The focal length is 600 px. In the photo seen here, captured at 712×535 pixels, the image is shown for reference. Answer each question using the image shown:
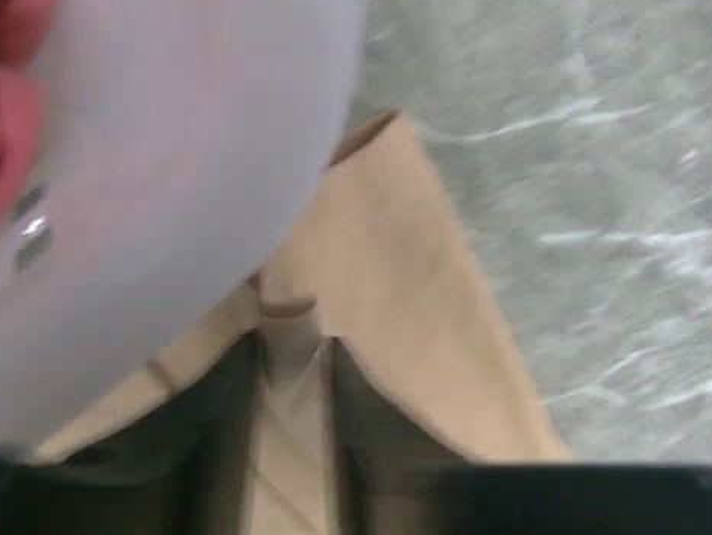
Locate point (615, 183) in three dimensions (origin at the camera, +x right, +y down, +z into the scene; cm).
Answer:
(9.5, -3.1, 22.4)

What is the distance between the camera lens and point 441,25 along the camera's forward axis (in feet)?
0.577

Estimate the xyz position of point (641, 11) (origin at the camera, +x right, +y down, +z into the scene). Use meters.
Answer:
(0.092, -0.083, 0.199)

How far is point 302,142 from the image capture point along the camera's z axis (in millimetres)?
66

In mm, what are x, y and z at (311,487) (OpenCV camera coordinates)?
(-17, 83, 223)

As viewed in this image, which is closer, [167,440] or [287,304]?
[167,440]

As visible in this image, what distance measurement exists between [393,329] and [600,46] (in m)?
0.115

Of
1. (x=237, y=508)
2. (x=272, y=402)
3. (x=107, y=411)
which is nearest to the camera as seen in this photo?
(x=237, y=508)

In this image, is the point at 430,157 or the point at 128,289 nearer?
the point at 128,289

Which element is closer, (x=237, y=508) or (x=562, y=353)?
(x=237, y=508)

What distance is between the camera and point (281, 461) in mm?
213

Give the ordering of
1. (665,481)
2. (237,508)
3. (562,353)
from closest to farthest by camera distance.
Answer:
(665,481) → (237,508) → (562,353)

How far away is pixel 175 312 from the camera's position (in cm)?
7.0

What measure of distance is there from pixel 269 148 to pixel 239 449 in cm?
7.5

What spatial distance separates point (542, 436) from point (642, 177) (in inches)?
4.52

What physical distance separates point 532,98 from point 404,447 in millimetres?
149

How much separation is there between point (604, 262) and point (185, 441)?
20.0 centimetres

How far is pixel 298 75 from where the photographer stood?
6.3 cm

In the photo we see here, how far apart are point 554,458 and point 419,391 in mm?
90

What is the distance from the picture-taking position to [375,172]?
0.594 ft

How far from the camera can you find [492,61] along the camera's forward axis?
0.186 meters

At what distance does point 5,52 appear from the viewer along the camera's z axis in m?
0.105

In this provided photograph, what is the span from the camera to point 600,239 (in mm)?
232
